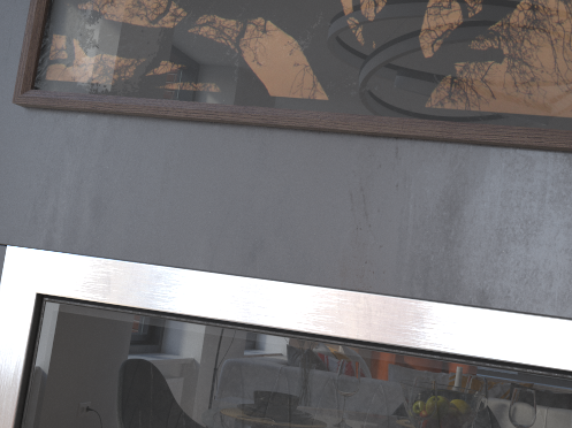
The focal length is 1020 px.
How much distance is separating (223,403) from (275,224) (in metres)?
0.28

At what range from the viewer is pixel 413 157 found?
1.52m

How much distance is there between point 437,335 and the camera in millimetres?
1471

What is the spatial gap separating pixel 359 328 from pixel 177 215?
1.12ft

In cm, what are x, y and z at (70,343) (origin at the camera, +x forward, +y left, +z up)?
(166, 34, -21)

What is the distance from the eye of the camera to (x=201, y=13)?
1632 millimetres

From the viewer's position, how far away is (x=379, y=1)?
1.54 m

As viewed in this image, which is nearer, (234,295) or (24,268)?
(234,295)

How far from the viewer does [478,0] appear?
1.50m

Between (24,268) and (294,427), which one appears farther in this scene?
(24,268)

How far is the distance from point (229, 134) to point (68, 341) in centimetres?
42

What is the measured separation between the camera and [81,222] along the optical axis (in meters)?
1.67

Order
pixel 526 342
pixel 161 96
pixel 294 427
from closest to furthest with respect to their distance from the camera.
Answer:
pixel 526 342 → pixel 294 427 → pixel 161 96

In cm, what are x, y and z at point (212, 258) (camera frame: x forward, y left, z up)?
(159, 11, -7)

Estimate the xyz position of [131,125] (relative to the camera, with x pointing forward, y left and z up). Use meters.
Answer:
(1.66, 0.25, 0.14)

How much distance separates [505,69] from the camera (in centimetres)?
147

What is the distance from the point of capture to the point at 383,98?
1524mm

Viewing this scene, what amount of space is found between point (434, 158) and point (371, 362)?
314 mm

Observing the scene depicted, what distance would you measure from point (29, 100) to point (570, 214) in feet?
2.91

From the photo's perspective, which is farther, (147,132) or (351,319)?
(147,132)

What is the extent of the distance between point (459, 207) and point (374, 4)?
1.11 ft

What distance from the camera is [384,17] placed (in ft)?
5.05

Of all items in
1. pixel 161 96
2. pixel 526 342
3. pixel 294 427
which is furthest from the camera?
pixel 161 96
